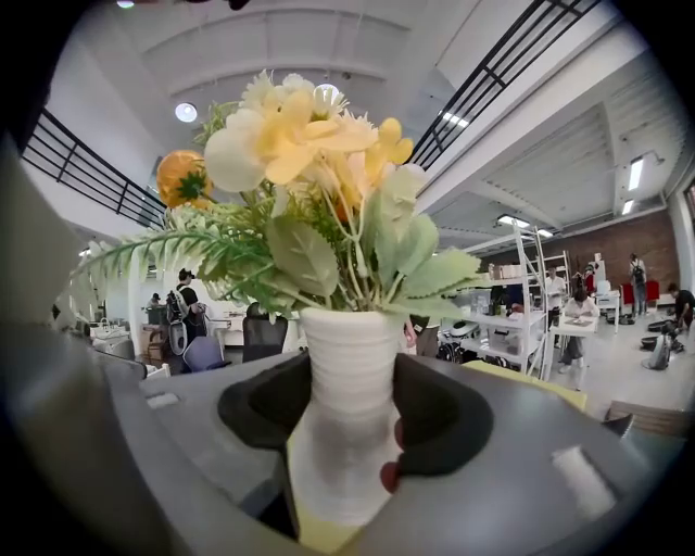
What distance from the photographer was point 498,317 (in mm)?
1484

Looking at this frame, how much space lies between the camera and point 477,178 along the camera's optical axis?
1508 mm

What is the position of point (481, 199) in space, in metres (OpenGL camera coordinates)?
(2.377, 1.375, -2.402)

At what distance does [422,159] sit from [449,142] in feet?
2.166

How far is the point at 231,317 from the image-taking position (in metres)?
2.891

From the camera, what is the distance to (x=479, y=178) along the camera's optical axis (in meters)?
1.503

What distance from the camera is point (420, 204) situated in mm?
2452

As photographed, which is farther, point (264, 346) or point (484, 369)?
point (264, 346)

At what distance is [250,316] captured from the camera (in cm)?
143.6

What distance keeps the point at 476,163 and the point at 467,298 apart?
173.1 centimetres

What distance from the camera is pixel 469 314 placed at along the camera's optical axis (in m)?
1.886

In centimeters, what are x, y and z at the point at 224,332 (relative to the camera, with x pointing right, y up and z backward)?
(-267.7, -123.1, -286.2)

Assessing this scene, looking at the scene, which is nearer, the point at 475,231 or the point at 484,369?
the point at 484,369

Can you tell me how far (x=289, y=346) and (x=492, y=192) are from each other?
448.9cm

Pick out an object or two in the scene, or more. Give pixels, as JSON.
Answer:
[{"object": "white ribbed vase", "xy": [344, 368]}]

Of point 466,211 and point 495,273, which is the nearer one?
point 495,273

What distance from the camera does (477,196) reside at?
2313 millimetres

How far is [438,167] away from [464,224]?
8.043 feet
